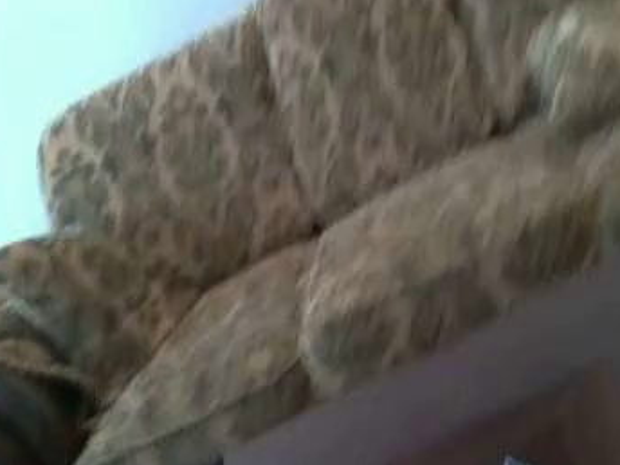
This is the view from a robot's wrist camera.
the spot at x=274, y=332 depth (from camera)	1205 millimeters.
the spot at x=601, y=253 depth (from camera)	1016 millimeters.
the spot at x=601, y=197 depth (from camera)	1026 millimeters.
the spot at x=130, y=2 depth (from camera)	2006 millimeters.
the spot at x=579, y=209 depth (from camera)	1026 millimeters.
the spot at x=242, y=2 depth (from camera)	1979 millimeters.
